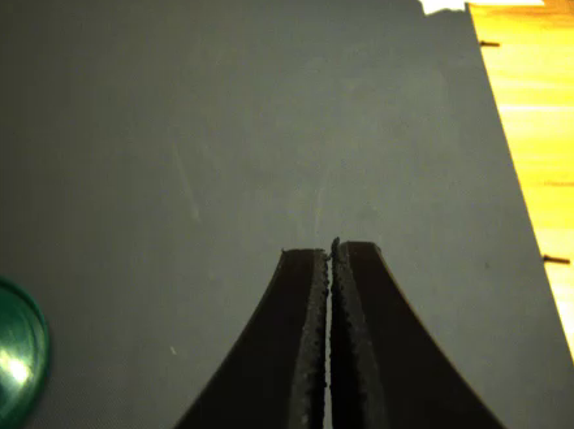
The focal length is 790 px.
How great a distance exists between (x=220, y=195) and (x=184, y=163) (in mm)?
31

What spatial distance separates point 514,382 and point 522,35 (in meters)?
0.24

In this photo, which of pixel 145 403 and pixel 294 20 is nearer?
pixel 145 403

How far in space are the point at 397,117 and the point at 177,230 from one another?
0.473 ft

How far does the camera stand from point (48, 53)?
478 mm

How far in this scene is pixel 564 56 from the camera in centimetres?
48.5

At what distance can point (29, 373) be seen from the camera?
0.35 meters

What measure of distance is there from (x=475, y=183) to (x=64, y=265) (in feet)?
0.71

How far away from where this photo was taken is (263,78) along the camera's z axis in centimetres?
47.0

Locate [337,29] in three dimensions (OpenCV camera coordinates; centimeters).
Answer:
(3.2, -11.8, 49.7)

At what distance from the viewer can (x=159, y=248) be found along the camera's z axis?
39.7 cm

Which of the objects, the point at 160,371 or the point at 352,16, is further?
the point at 352,16

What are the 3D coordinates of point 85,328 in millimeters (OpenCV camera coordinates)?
(-92, 52, 370)

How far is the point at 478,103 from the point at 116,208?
215mm

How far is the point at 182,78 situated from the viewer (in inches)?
18.44

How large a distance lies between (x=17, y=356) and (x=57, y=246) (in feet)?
0.21

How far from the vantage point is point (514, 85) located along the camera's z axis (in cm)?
46.8

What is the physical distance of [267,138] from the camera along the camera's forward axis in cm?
44.3

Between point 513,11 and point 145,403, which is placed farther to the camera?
point 513,11

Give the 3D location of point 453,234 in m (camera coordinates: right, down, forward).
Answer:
(0.086, 0.010, 0.404)

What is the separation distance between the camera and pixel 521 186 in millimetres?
422
